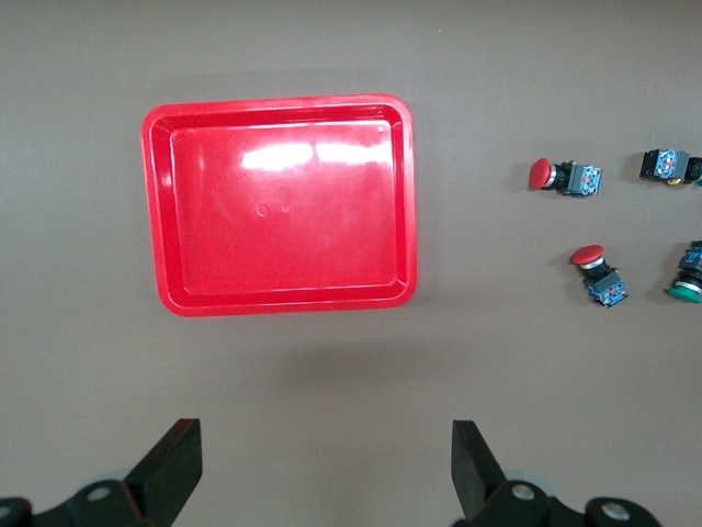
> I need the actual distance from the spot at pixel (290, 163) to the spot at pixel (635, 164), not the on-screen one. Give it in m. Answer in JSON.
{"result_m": 0.448}
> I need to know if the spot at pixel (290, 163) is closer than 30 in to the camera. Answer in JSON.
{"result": true}
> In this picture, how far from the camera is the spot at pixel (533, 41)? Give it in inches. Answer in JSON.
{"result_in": 20.7}
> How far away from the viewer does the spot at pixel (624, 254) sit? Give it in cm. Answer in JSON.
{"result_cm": 56.4}
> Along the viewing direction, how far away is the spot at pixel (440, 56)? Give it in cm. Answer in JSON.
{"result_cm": 52.7}
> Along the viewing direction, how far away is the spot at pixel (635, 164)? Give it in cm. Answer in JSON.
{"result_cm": 54.8}
